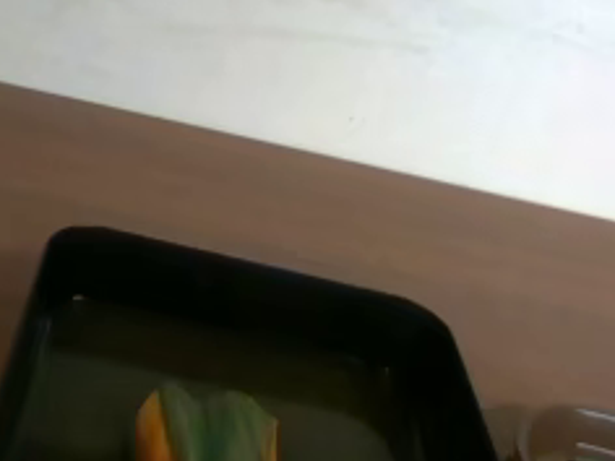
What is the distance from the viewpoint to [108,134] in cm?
56.5

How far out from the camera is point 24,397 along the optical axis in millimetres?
326

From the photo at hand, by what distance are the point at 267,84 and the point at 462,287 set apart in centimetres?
20.4

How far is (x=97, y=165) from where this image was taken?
1.703ft

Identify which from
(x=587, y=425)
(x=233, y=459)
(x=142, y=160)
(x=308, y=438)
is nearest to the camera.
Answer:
(x=233, y=459)

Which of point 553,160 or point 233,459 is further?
point 553,160

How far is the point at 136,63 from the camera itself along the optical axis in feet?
1.958

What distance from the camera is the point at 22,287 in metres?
0.391

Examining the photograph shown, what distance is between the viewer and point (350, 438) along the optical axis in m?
0.374

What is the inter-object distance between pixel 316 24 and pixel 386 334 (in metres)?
0.271

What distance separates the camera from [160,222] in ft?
1.589

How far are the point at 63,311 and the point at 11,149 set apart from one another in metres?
0.169

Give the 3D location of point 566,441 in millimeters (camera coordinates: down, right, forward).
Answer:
(97, 116, 423)

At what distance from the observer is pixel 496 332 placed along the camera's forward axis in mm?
493

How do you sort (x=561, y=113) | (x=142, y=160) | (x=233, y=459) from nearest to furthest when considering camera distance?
(x=233, y=459)
(x=142, y=160)
(x=561, y=113)

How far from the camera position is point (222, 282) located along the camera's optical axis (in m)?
0.394

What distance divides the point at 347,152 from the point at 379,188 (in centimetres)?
4.7

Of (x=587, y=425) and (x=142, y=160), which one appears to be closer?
(x=587, y=425)

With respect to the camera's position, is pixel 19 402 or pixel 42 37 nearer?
pixel 19 402

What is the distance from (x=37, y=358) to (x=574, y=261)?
1.267 feet

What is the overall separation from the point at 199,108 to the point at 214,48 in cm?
4.6

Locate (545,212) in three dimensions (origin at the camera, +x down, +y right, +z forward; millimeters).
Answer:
(-14, 170, 670)

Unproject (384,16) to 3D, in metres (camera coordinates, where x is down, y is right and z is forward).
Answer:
(-0.149, 0.050, 0.605)
